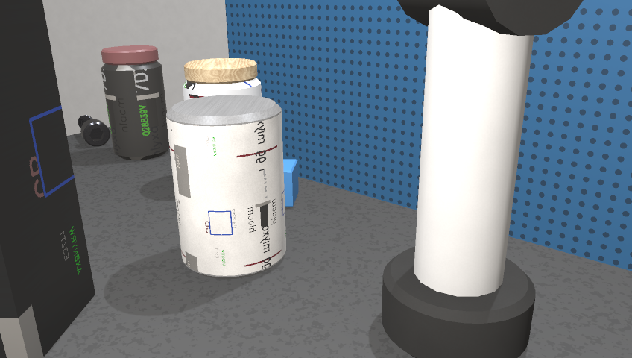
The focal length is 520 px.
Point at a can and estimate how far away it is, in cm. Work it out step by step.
Pixel: (229, 183)
Endpoints: (223, 95), (231, 278)
Span in the image = sqrt((231 - 223)**2 + (278 - 95)**2) = 183 px
Real span ~ 12.2 cm
Depth = focal length * real span / span in the image = 520 * 12.2 / 183 = 34.7 cm
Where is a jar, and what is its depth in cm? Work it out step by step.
Pixel: (136, 101)
Endpoints: (129, 45), (141, 159)
Span in the image = sqrt((141 - 129)**2 + (159 - 45)**2) = 115 px
Real span ~ 12.3 cm
Depth = focal length * real span / span in the image = 520 * 12.3 / 115 = 55.6 cm
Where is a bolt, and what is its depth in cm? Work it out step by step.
Pixel: (93, 130)
Endpoints: (84, 139), (101, 121)
Span in the image = sqrt((101 - 84)**2 + (139 - 121)**2) = 25 px
Real span ~ 2.9 cm
Depth = focal length * real span / span in the image = 520 * 2.9 / 25 = 60.3 cm
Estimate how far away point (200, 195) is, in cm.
32.4
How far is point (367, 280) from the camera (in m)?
0.344
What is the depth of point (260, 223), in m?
0.337
